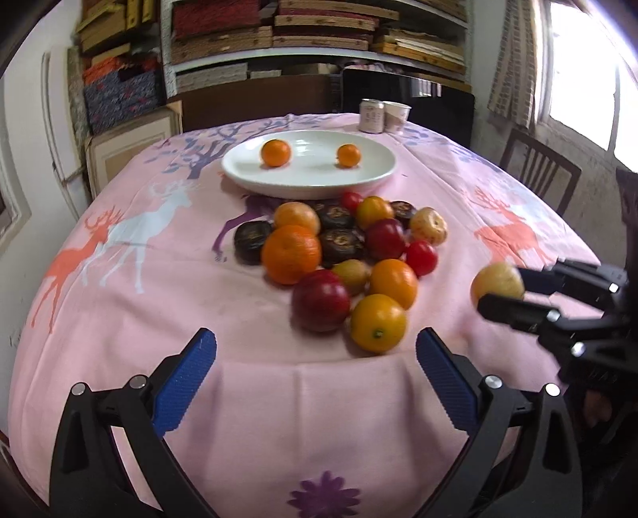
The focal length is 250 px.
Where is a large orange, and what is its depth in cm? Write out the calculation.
Position in the image: (291, 252)
Edge pixels: (266, 270), (314, 235)
Span in pixels = sqrt((314 - 266)^2 + (270 - 235)^2) = 59 px
True span: about 4.5 cm
Depth = focal length * true span / span in pixels = 250 * 4.5 / 59 = 19.1 cm
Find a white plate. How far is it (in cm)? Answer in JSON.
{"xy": [313, 175], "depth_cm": 33.1}
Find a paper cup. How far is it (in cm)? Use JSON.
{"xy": [397, 112], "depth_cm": 51.9}
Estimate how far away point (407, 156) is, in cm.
43.1
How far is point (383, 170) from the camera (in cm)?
32.3
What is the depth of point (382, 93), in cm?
107.4
